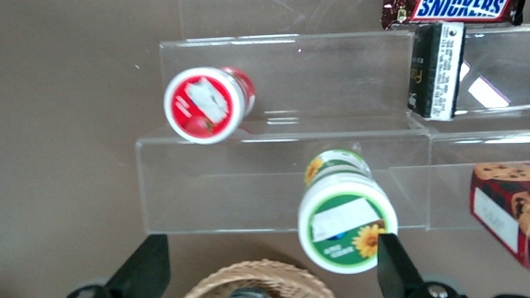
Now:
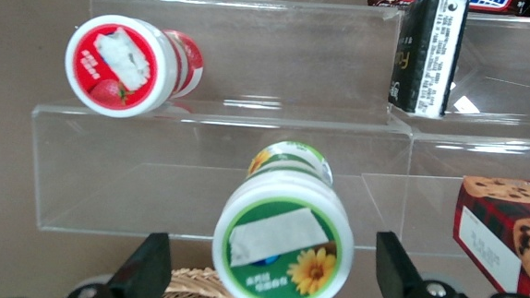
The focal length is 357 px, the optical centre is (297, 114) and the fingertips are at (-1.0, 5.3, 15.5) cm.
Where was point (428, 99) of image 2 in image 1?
[440, 106]
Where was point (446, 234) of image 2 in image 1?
[464, 210]
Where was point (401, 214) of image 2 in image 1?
[427, 198]
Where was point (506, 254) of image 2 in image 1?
[508, 219]
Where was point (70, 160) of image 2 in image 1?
[166, 179]
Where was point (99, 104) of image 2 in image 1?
[192, 136]
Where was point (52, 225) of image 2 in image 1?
[157, 229]
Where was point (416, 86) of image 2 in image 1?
[430, 96]
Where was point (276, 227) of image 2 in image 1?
[343, 213]
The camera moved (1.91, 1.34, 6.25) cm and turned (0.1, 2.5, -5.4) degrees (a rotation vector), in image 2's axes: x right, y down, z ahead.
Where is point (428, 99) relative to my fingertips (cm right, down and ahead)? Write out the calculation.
In image 1: (440, 106)
Lens distortion: small
Without the rotation = (440, 106) rotated by (-0.1, -2.5, 5.4) degrees = (422, 119)
Parallax in y = 119 - 99 = 20 px
Pixels from centre = 119 - 114 = 5 px
Depth = (focal length * move down - pixels from centre * move ahead) / parallax = (357 * 1.34 - 5 * 6.25) / 20 = (478.38 - 31.25) / 20 = 447.13 / 20 = 22.4 cm
Right of the camera = (x - centre x) * depth / focal length = (428 - 297) * 22.4 / 357 = 8.2 cm
Down from the camera = (y - centre y) * depth / focal length = (99 - 114) * 22.4 / 357 = -0.9 cm
Offset = (right, down, depth) - fingertips = (8.2, -0.9, 22.4) - (-1.0, 5.3, 15.5) = (9.2, -6.2, 6.9) cm
Between the fingers? no
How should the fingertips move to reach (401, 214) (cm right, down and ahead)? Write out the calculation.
In image 1: (427, 198)
Lens distortion: small
Without the rotation = (427, 198) rotated by (-0.1, -2.5, 5.4) degrees = (401, 208)
Parallax in y = 208 - 214 = -6 px, too small to triangulate
Estimated depth ≈ 22.3 cm
Right of the camera = (x - centre x) * depth / focal length = (401 - 297) * 22.3 / 357 = 6.5 cm
Down from the camera = (y - centre y) * depth / focal length = (214 - 114) * 22.3 / 357 = 6.2 cm
Offset = (right, down, depth) - fingertips = (6.5, 6.2, 22.3) - (-1.0, 5.3, 15.5) = (7.5, 0.9, 6.8) cm
Between the fingers? no
